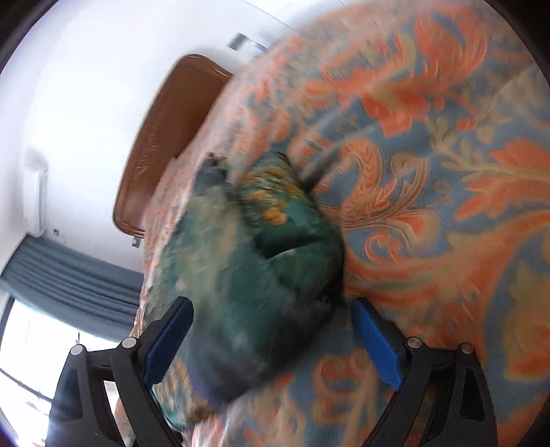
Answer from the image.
- What's the camera depth reading for point column 342, row 187 in cm?
= 12.1
- Could you estimate how far point column 447, row 265 is from the camera in cm?
= 6.7
- How far away does point column 304, row 326 sit from the point where this was shot in cm?
= 9.4
- How far is point column 412, row 111 from where the picture was taken in cm?
= 8.5
